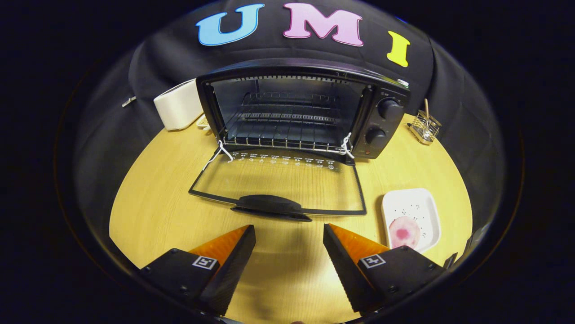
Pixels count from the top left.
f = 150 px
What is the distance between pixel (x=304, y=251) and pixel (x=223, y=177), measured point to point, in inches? Straight line: 8.0 inches.
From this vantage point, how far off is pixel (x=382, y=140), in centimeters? It's roughly 22.1 centimeters from the lens.
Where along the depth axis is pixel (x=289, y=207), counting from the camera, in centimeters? 20.3 centimeters.
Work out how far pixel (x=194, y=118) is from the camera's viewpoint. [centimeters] Close to 39.0 centimeters.
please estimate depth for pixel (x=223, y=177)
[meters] Its depth is about 0.257 meters.
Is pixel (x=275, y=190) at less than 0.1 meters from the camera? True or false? False
